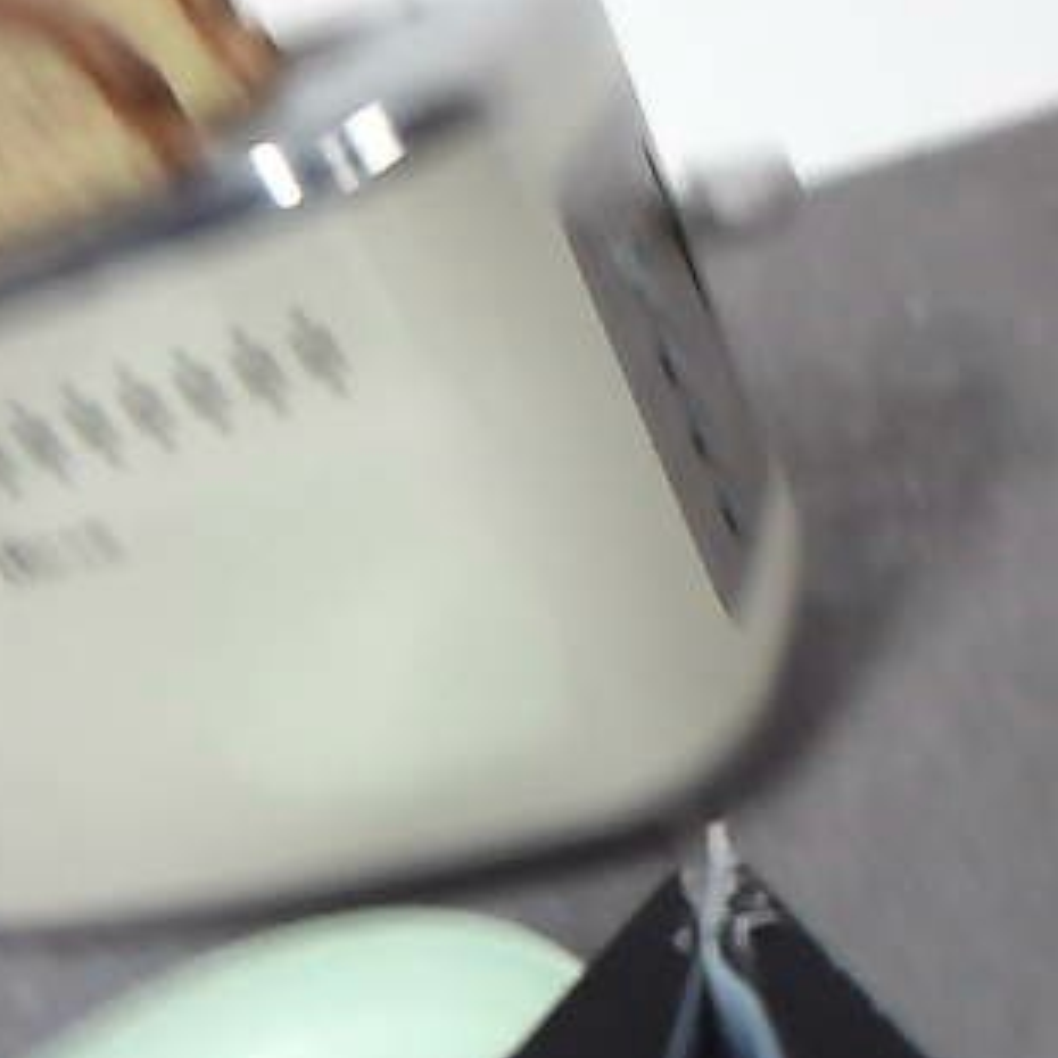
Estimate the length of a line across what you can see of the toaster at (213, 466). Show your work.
Real size ≈ 16.8 cm
Endpoints: (100, 218), (399, 873)
Size in the image = √((399 − 100)² + (873 − 218)²) = 720 px
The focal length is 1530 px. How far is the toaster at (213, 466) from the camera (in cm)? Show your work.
Depth = focal length × real size / size in the image = 1530 × 16.8 / 720 = 35.7 cm
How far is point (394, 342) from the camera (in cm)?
30.4
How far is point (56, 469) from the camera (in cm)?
32.3
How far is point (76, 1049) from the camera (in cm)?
35.9
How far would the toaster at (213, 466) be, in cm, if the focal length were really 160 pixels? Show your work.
Depth = focal length × real size / size in the image = 160 × 16.8 / 720 = 3.7 cm
